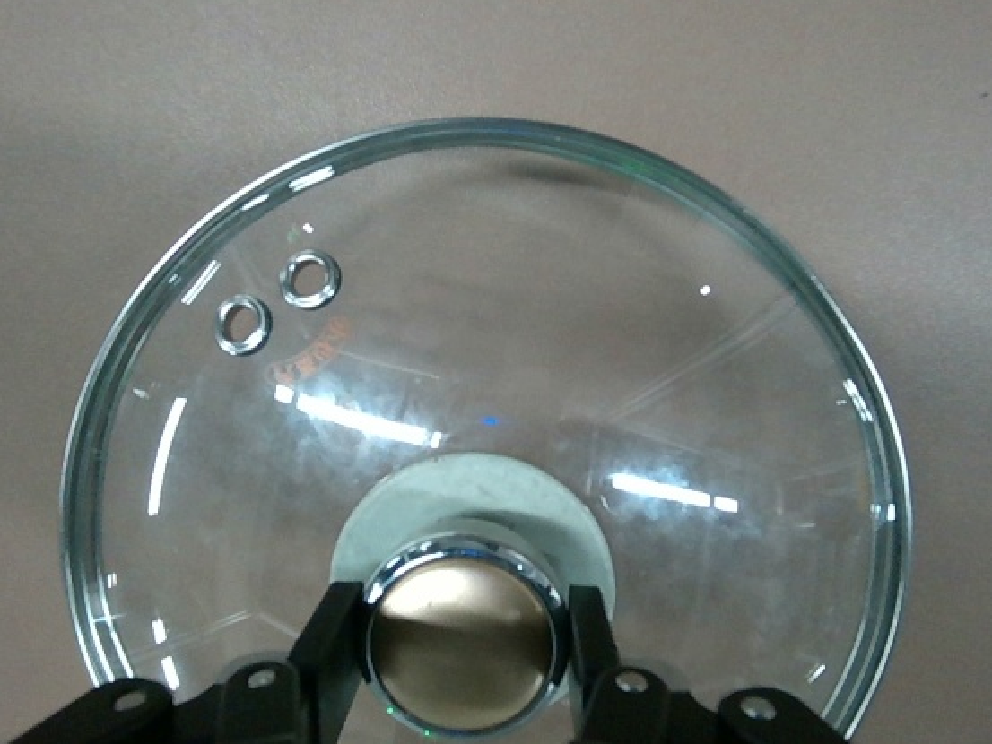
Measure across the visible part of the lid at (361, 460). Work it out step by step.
Physical size ≈ 24.2 cm
Endpoints: (67, 460), (903, 460)
Apparent size = 903 − 67 = 836 px
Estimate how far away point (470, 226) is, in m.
0.225
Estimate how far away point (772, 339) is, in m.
0.229
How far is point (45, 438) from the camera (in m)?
0.268
